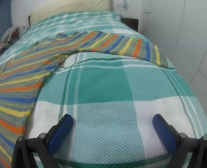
Query: Is the point at x=124, y=64 farther from the camera than the point at x=162, y=48? Yes or no?
Result: No
Query: Depth of the point at x=170, y=130 from the viewer, in centimeters? A rough figure will do. Tell me briefly.
Result: Roughly 6 centimeters from the viewpoint.
Query: How far off is the point at x=90, y=92 from whoever took this picture, in centimeters? A rough figure will do. Tell me briefly.
Result: About 13 centimeters.
Query: how far away is the point at x=54, y=139 from the camera in this shot
I need it in centimeters. A rough figure will do. Tell me briefly.
Result: Somewhere near 6 centimeters.
Query: Are the camera and the point at x=94, y=33 less than 16 centimeters apart? Yes or no?
Result: No
